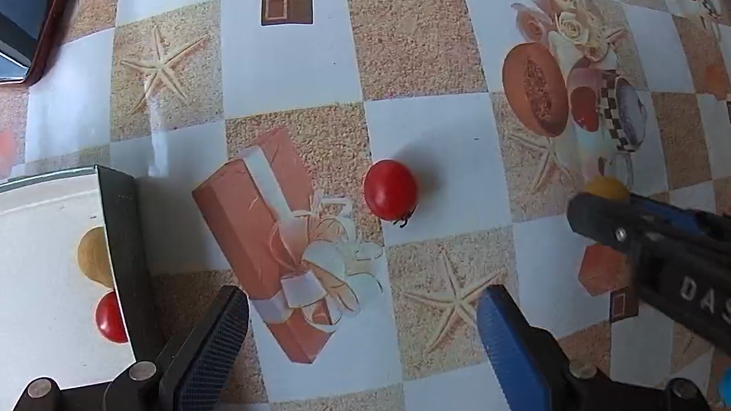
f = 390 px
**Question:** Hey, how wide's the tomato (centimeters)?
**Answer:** 2.3 cm.

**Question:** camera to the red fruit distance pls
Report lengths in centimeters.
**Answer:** 13.0 cm.

